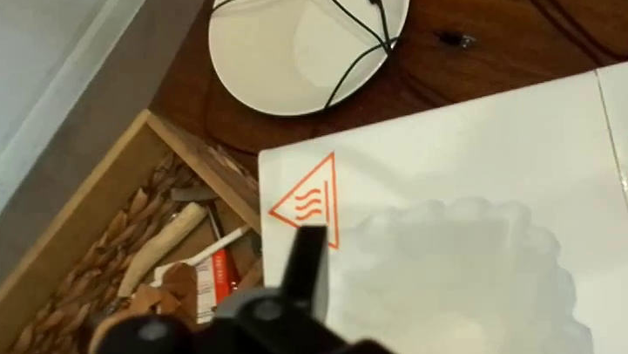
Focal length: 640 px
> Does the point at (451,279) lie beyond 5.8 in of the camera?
yes
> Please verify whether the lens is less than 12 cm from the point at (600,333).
no
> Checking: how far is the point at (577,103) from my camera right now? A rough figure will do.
about 33 cm
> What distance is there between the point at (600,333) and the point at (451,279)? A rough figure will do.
about 8 cm
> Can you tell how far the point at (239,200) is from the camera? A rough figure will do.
about 50 cm
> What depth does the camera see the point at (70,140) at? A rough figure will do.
about 185 cm
